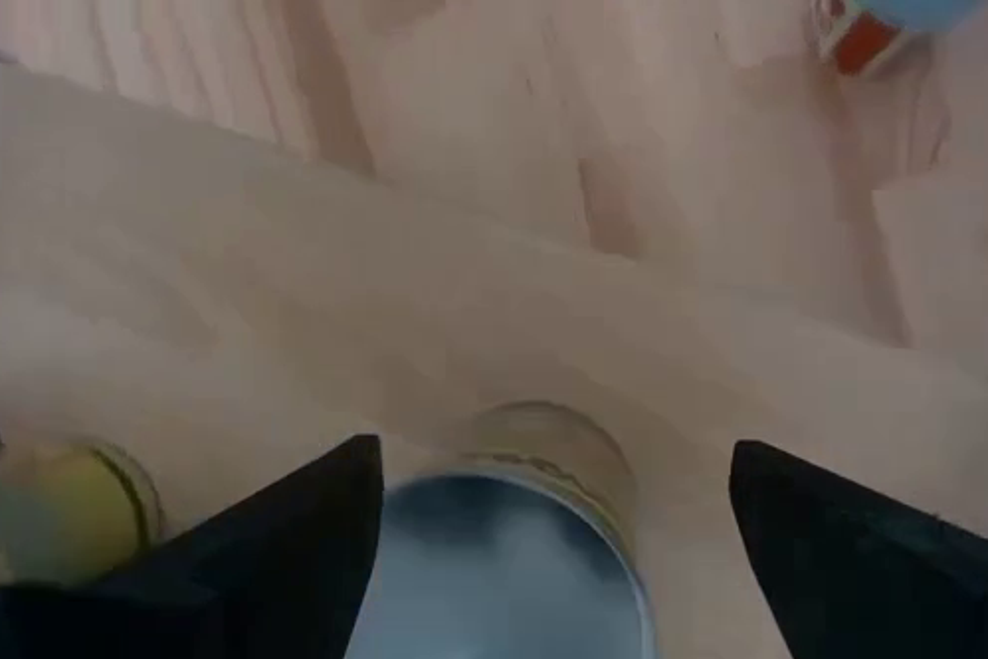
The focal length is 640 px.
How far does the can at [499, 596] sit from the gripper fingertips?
1.0in.
